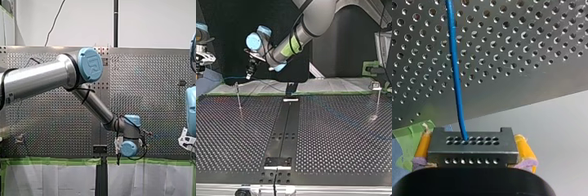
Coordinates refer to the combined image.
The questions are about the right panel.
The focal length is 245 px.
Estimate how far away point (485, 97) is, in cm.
37.3
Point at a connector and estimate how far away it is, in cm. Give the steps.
Location: (473, 155)
Endpoints: (428, 148), (516, 147)
Size in pixels = √((516 - 428)² + (148 - 147)²) = 88 px
Actual size ≈ 4.0 cm
Distance from the camera = focal length · actual size / size in pixels = 245 · 4.0 / 88 = 11.1 cm
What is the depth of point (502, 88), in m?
0.364
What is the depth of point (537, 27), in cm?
30.8
